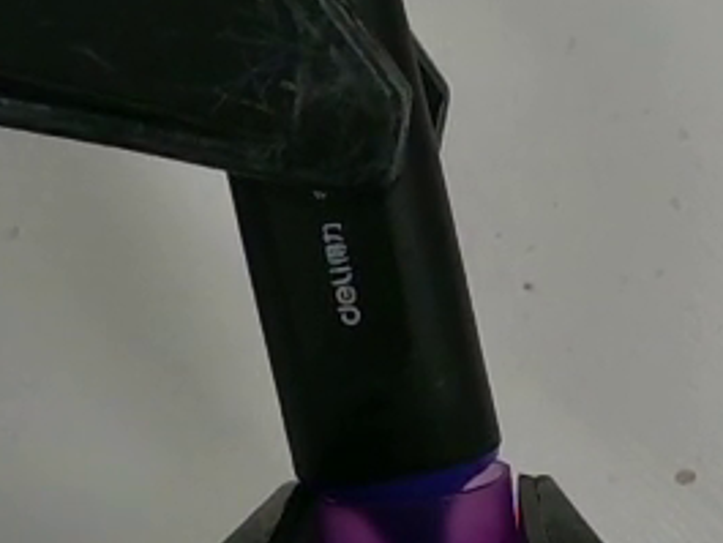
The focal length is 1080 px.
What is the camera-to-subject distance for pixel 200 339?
33.3 cm

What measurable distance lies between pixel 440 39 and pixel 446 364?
0.217 metres

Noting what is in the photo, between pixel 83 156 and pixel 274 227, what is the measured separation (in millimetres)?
236

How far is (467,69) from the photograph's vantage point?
1.081 feet

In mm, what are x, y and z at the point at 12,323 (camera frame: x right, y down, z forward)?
(-108, 17, 348)

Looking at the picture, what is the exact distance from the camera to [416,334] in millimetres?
131

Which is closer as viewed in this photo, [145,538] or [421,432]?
[421,432]

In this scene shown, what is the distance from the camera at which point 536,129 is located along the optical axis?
1.055ft

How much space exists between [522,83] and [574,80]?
1.5 cm

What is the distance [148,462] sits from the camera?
0.330 metres

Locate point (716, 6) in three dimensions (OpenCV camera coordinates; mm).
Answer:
(105, -78, 316)

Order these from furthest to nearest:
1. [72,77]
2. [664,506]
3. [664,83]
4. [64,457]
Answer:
[64,457], [664,83], [664,506], [72,77]

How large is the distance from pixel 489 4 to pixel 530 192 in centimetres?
6.0

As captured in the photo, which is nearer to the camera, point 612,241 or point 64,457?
point 612,241

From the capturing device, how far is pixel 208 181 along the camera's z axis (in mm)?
342

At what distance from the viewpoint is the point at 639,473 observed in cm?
29.7

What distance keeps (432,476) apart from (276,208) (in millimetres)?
37

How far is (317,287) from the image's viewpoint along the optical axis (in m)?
0.131

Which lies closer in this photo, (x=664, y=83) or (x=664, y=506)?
(x=664, y=506)

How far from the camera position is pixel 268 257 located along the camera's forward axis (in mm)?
133

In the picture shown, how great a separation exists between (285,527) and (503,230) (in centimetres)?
20.7

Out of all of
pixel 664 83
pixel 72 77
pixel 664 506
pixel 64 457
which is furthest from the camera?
pixel 64 457

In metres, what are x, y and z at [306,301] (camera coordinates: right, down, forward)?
(-0.006, 0.004, 0.132)
